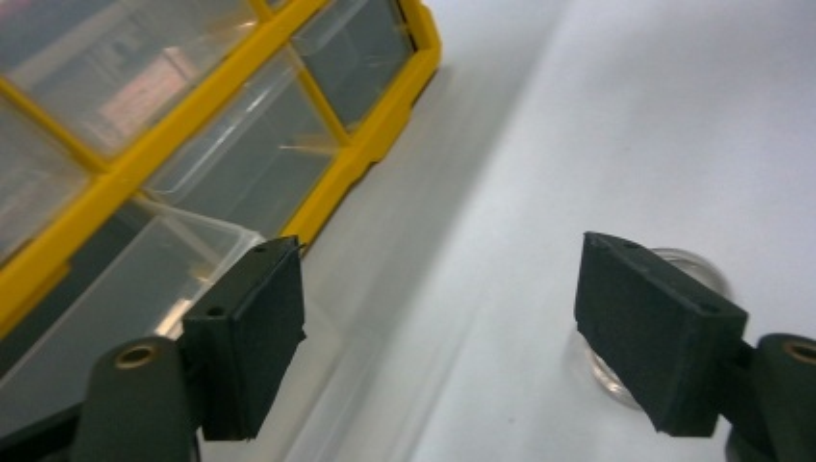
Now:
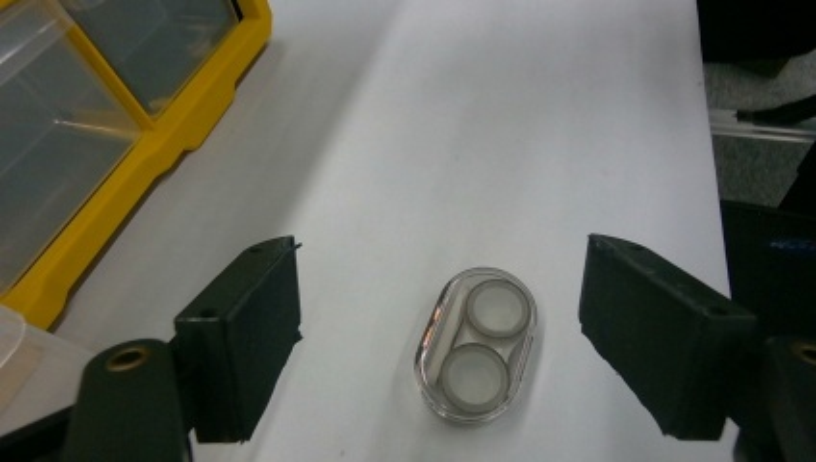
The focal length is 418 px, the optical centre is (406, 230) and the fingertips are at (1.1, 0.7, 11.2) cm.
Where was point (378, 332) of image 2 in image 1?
[546, 312]
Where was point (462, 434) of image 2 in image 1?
[628, 408]
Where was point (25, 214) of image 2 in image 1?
[262, 214]
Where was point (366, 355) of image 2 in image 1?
[534, 333]
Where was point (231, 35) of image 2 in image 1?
[408, 65]
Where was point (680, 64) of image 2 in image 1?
out of view
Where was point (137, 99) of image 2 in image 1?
[340, 121]
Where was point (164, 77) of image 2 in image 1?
[358, 104]
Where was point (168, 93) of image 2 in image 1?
[361, 116]
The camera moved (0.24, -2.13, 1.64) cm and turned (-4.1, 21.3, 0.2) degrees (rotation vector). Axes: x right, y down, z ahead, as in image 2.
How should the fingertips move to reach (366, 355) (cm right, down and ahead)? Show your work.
Match in image 1: (534, 333)
Lens distortion: small
Corrected for the turn = (534, 333) rotated by (4.1, -21.3, -0.2) degrees = (374, 298)
Shift in y = 298 - 355 = -57 px
Pixels from centre = 298 - 230 = 68 px
Depth = (focal length × move down - pixels from centre × move ahead) / shift = (418 × (-2.13) - 68 × 1.64) / (-57) = (-890.34 - 111.52) / (-57) = -1001.86 / (-57) = 17.6 cm
Right of the camera = (x - centre x) × depth / focal length = (366 - 406) × 17.6 / 418 = -1.7 cm
Down from the camera = (y - centre y) × depth / focal length = (355 - 230) × 17.6 / 418 = 5.3 cm
Offset = (right, down, depth) - fingertips = (-1.7, 5.3, 17.6) - (1.1, 0.7, 11.2) = (-2.8, 4.6, 6.4) cm
Between the fingers? no
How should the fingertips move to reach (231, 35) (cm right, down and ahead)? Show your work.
Match in image 1: (408, 65)
Lens distortion: small
Corrected for the turn = (408, 65) rotated by (4.1, -21.3, -0.2) degrees = (242, 16)
Shift in y = 16 - 35 = -19 px
Pixels from centre = 16 - 230 = -214 px
Depth = (focal length × move down - pixels from centre × move ahead) / shift = (418 × (-2.13) - (-214) × 1.64) / (-19) = (-890.34 - (-350.96)) / (-19) = -539.38 / (-19) = 28.4 cm
Right of the camera ≈ -12.0 cm
Down from the camera ≈ -13.4 cm
Offset = (right, down, depth) - fingertips = (-12.0, -13.4, 28.4) - (1.1, 0.7, 11.2) = (-13.1, -14.1, 17.2) cm
Between the fingers? no
